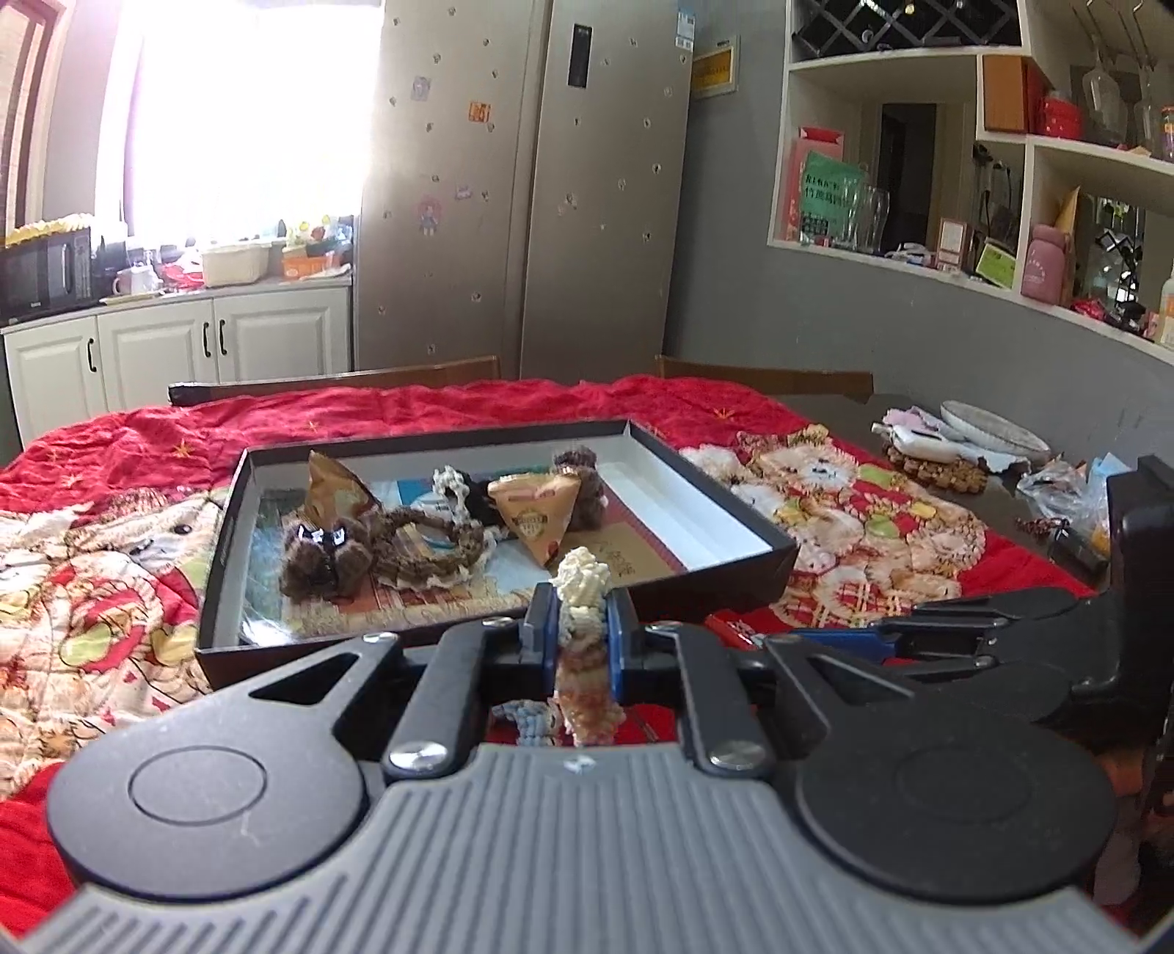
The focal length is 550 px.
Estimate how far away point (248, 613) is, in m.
0.24
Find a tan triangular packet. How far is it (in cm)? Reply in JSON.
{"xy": [540, 517], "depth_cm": 32.3}
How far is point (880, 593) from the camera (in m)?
0.33
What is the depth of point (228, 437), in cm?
43.0
